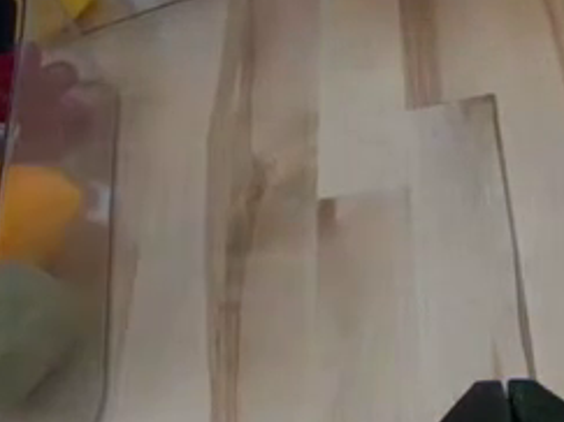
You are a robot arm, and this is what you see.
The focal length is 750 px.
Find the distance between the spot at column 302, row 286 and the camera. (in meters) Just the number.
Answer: 0.329
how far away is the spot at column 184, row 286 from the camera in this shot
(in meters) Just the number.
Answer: 0.353
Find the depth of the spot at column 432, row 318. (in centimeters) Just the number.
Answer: 29.6
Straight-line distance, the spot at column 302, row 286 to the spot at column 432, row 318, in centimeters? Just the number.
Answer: 6.1
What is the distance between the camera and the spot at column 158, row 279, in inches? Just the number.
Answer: 14.2
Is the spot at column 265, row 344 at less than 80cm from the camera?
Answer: yep
